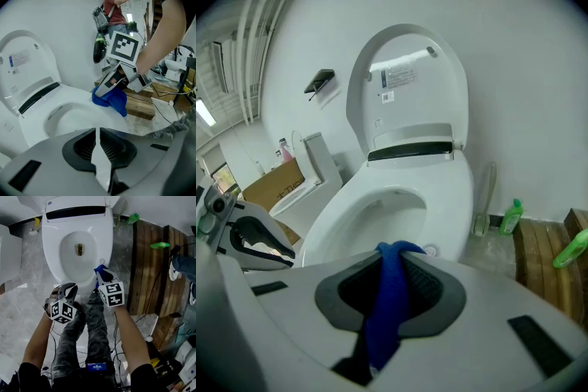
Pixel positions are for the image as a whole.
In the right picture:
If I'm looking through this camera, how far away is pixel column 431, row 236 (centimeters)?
Somewhere near 17.4 centimeters.
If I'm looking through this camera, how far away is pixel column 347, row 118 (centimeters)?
Somewhere near 39.5 centimeters.
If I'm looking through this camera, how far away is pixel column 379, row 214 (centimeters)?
Somewhere near 47.4 centimeters.
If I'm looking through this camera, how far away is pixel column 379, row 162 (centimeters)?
Somewhere near 40.3 centimeters.
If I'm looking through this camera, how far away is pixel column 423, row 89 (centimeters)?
Somewhere near 30.2 centimeters.
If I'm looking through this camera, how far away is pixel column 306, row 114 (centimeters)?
Somewhere near 86.5 centimeters.
